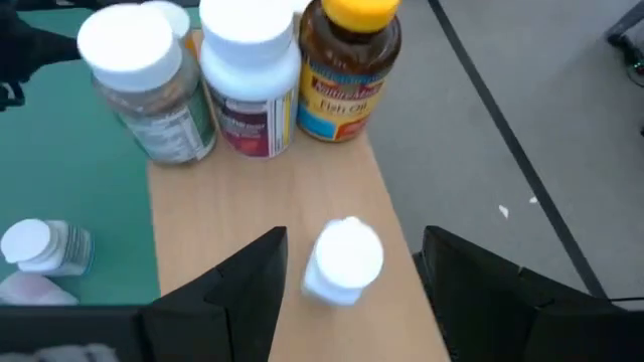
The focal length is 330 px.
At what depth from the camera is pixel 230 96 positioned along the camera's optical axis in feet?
0.682

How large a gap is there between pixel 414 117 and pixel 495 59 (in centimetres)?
67.9

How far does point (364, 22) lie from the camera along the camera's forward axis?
7.72 inches

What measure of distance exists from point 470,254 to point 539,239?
1.604 metres

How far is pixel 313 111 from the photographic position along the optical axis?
0.270m

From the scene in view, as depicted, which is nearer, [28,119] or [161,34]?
[161,34]

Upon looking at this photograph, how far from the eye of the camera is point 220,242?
259 millimetres

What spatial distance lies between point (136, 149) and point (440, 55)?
1.691 meters

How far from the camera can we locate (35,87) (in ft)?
1.443

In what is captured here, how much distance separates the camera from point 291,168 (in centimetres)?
29.2

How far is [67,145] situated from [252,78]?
361 mm

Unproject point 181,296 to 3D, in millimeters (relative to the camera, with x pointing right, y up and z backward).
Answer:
(-27, -21, -61)

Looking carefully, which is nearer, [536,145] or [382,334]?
[382,334]

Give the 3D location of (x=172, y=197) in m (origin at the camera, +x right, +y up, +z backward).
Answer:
(-0.124, -0.013, -0.268)

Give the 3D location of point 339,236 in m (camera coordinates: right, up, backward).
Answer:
(0.009, -0.031, -0.187)

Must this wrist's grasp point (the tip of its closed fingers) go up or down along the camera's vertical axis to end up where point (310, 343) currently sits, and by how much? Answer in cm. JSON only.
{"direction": "down", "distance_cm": 10.1}

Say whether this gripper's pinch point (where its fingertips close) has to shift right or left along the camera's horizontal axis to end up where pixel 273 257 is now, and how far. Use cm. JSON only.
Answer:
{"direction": "left", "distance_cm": 2.3}

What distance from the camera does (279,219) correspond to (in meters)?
0.273

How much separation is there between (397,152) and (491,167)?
45.1 cm

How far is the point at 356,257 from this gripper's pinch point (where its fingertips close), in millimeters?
79

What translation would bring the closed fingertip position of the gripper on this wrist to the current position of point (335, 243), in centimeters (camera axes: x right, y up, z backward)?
(-0.3, -1.6, -7.6)

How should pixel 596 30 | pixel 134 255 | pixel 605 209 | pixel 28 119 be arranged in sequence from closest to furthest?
pixel 134 255 → pixel 28 119 → pixel 605 209 → pixel 596 30

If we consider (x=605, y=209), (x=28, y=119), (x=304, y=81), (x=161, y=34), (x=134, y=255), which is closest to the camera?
(x=161, y=34)

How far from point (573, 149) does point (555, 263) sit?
624 millimetres

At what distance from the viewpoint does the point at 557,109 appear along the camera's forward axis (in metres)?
1.699

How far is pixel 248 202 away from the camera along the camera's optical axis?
0.901 feet
